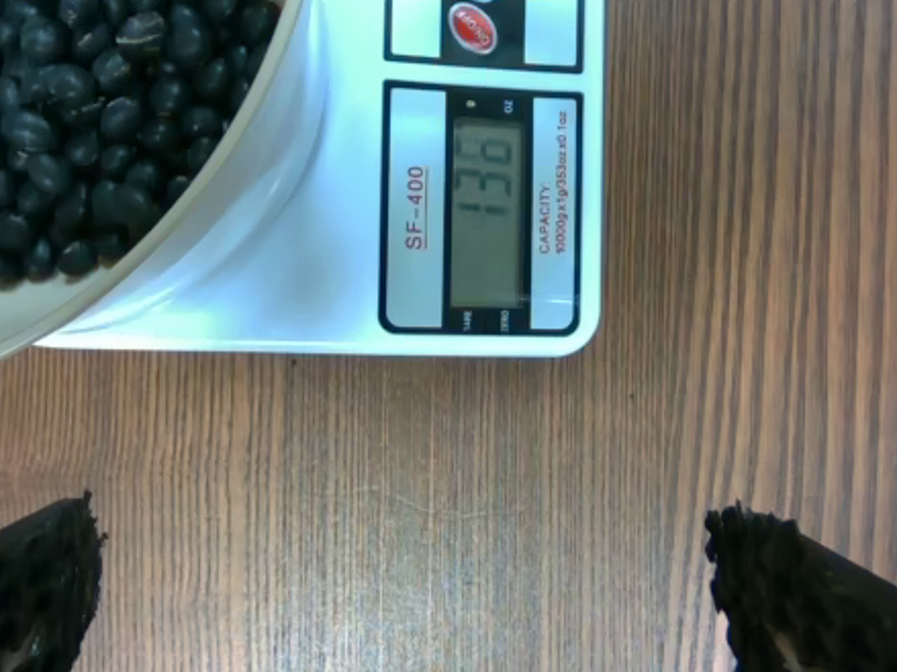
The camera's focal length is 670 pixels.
Hey, is the white scale at 428,252 within 7 cm of your fingertips right now? Answer yes or no.
=> No.
